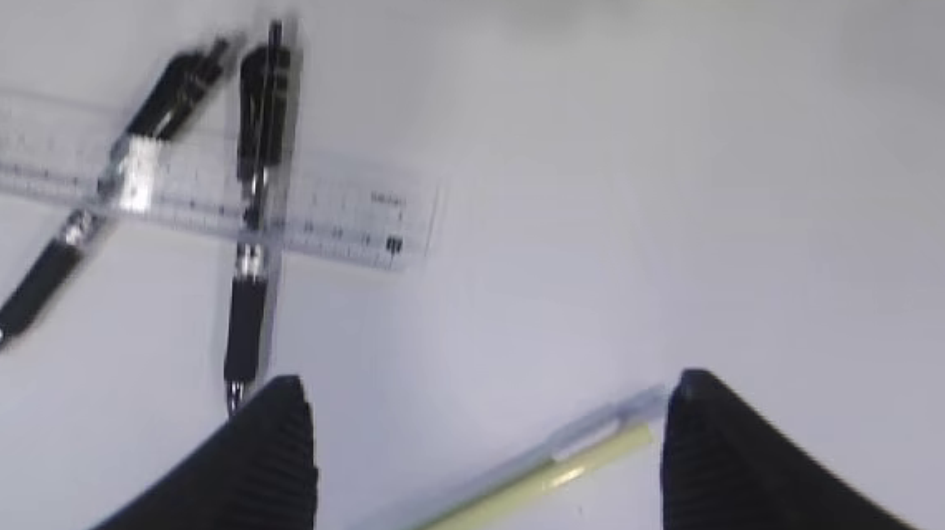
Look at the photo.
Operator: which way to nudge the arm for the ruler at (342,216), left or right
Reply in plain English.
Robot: For alignment with the ruler at (342,216), the direction of travel is left.
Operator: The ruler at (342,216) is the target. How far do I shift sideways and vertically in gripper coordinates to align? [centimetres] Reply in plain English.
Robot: To center the ruler at (342,216) on the tool axis, the gripper moves 4.6 cm to the left and 3.9 cm down.
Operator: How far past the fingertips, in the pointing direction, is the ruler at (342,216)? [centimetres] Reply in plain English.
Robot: To be level with the ruler at (342,216), the gripper must still advance 15.7 cm.
